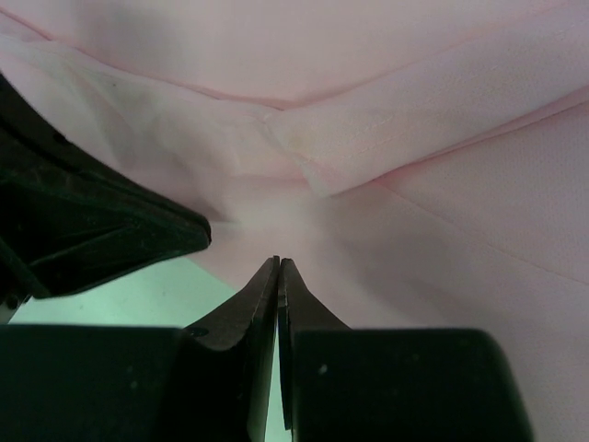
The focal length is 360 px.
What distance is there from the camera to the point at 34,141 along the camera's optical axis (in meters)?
0.15

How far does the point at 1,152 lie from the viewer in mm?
142

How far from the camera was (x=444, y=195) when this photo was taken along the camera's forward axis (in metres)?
0.15

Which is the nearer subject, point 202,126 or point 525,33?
point 525,33

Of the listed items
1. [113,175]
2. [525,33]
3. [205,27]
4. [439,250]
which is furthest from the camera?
[205,27]

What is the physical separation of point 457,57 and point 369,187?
0.06m

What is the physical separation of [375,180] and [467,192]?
0.126ft

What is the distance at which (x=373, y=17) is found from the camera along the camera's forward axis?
14.7 cm

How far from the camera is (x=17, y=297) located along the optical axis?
0.17 metres

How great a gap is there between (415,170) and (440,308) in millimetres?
60

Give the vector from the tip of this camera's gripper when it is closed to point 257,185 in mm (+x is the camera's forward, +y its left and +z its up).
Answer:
(49, 14, 39)

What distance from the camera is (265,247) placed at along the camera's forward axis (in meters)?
0.20

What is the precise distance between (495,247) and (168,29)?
210 millimetres

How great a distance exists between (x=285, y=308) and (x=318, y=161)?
8.9cm

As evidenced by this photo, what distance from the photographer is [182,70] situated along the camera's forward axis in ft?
0.69

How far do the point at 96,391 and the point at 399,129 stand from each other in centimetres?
14.2

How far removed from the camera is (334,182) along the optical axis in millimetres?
165

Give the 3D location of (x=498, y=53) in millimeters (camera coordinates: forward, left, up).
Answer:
(127, -72, 61)

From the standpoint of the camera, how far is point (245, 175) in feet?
0.66

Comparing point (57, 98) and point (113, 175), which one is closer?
point (113, 175)

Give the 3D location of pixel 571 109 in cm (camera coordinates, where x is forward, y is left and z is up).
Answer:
(11.9, -9.2, 3.9)

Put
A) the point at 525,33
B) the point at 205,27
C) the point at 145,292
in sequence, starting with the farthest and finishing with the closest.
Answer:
the point at 145,292 → the point at 205,27 → the point at 525,33

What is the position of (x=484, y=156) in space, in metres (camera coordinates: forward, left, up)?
(0.136, -0.072, 0.027)

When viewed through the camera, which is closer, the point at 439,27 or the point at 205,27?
the point at 439,27

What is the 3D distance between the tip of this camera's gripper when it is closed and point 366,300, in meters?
0.05

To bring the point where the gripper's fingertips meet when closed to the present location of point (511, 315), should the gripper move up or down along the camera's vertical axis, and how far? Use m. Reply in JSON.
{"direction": "down", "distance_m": 0.019}

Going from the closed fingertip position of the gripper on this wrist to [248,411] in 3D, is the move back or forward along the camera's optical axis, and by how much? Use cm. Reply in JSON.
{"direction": "back", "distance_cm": 8.6}
